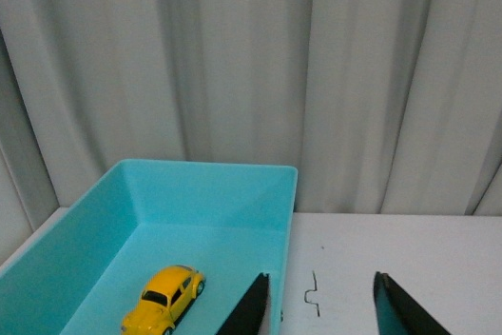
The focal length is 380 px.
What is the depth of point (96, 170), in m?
0.552
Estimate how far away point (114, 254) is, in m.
0.488
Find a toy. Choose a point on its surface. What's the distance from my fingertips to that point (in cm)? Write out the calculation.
Where the fingertips would meet: pixel (315, 275), depth ≈ 10.2 cm
Toy: pixel (178, 285), depth ≈ 39.8 cm
Ahead = object depth − fingertip depth = 39.8 − 10.2 = 29.6 cm
Right of the fingertips ≈ -11.8 cm
Down from the fingertips ≈ 7.2 cm
Distance = √(ahead² + right² + down²) = √(29.6² + (-11.8)² + 7.2²) = 32.7 cm
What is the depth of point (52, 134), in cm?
51.7
